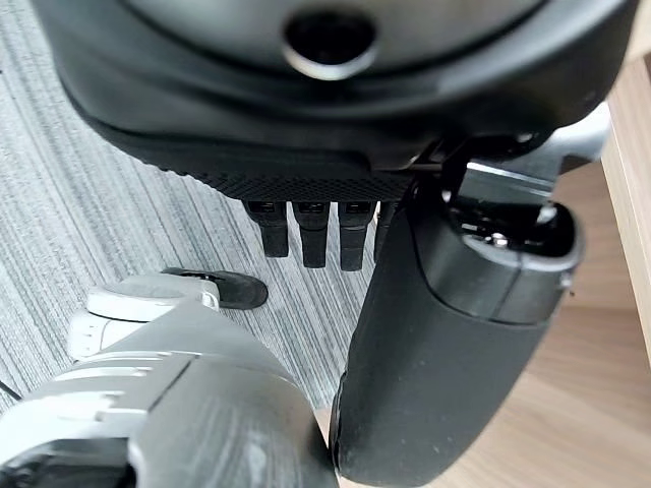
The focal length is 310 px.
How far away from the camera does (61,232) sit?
0.486m

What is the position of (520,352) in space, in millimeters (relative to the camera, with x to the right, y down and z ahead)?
(36, 20, 63)

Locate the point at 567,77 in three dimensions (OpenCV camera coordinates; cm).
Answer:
(3.0, -2.4, 4.1)

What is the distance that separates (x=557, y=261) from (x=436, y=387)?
1.42 inches

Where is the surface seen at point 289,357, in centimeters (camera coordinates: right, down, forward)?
(-9.9, 19.8, 60.3)

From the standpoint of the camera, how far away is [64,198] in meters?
0.486

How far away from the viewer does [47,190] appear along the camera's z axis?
0.479 m

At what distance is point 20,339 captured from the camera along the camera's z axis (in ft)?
1.551

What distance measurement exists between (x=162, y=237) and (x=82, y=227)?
0.113 m

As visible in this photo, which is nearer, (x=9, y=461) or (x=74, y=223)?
(x=9, y=461)

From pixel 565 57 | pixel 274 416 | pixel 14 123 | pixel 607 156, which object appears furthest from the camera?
pixel 14 123

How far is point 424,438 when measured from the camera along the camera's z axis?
7.9cm

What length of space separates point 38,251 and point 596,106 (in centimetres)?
66.3

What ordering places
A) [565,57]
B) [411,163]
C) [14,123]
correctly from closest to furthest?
1. [565,57]
2. [411,163]
3. [14,123]

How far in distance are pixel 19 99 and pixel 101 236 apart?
0.234 meters

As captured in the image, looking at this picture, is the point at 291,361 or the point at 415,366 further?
the point at 291,361

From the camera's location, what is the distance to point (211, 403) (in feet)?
0.208

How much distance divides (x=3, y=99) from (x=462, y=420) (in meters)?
0.713

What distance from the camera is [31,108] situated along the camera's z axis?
1.537 ft

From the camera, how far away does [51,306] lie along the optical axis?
0.484m

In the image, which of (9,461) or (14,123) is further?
(14,123)

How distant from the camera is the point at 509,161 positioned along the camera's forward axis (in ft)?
0.174
